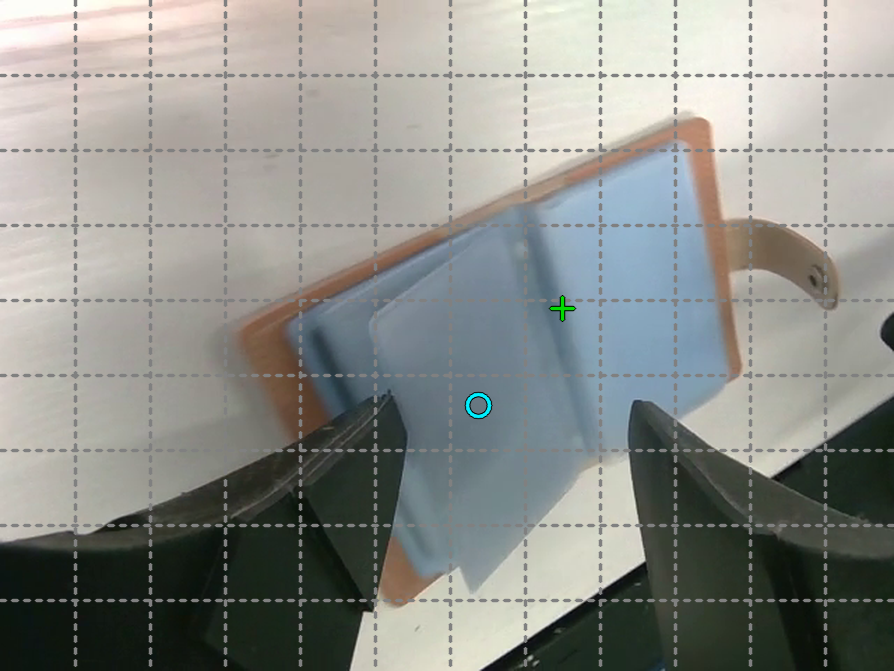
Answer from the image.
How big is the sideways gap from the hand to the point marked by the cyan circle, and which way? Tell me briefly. Looks like 1.2 cm left.
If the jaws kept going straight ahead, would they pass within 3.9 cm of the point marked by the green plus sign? yes
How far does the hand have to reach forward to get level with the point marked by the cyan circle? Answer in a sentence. The point marked by the cyan circle is 2.0 cm ahead.
